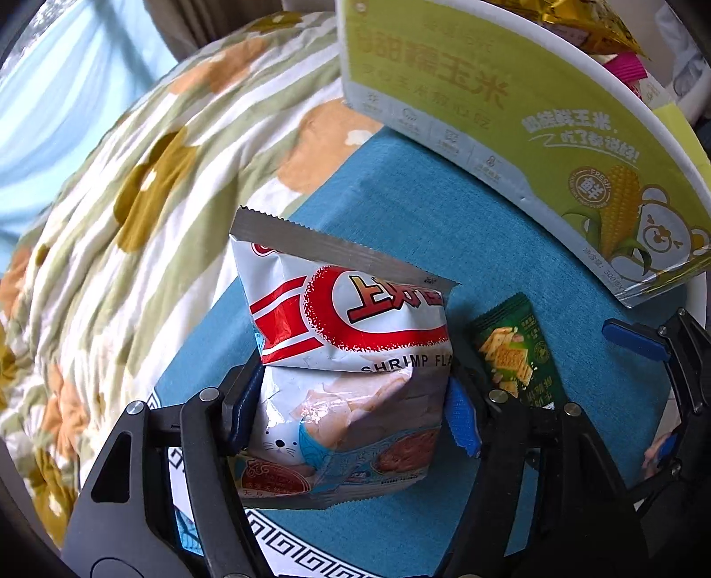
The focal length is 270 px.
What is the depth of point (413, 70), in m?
0.13
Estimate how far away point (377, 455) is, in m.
0.08
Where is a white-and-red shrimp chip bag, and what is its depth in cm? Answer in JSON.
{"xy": [332, 303], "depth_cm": 8.4}
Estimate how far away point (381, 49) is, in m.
0.13
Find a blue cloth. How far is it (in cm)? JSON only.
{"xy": [396, 197], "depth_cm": 18.5}
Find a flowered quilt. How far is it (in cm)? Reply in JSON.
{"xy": [173, 203], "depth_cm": 38.6}
